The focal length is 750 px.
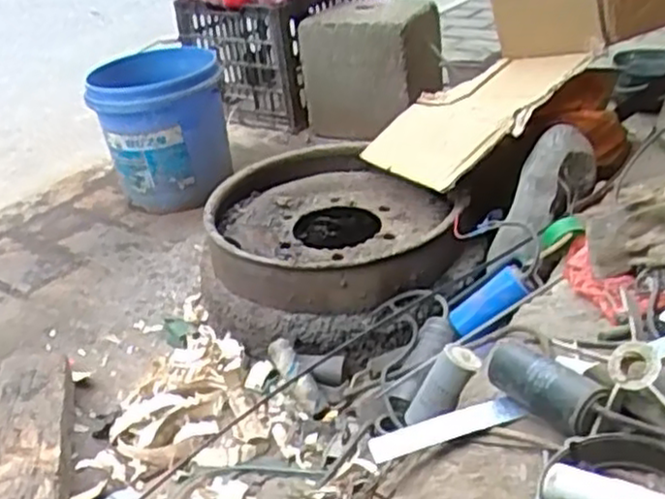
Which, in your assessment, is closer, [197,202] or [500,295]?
[500,295]

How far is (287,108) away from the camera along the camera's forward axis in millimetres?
1932

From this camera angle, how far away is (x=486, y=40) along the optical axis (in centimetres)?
240.9

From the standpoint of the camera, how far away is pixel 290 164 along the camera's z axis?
132.1 centimetres

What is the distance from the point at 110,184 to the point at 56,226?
0.661 ft

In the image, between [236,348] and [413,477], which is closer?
[413,477]

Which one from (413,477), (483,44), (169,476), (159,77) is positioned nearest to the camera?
(413,477)

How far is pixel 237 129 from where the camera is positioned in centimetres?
202.8

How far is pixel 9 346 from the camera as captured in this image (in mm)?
1223

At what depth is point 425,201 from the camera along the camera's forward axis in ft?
3.930

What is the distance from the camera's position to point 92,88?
1.459 metres

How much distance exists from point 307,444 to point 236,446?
0.088m

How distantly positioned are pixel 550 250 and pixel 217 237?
471 mm

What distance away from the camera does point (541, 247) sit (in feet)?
3.091

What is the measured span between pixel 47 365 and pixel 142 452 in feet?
0.690

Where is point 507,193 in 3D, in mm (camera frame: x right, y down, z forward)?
(247, -79, 1054)

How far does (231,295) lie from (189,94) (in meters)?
0.566

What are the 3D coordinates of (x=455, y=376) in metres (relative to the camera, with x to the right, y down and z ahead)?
(0.135, 0.140, 0.826)

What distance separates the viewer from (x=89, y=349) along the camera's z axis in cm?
117.4

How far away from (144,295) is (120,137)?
0.399 metres

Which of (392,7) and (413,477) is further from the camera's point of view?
(392,7)

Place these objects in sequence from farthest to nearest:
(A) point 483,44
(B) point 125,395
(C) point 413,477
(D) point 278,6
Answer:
(A) point 483,44, (D) point 278,6, (B) point 125,395, (C) point 413,477

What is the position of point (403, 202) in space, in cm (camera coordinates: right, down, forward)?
(11.6, -7.6, 121.7)
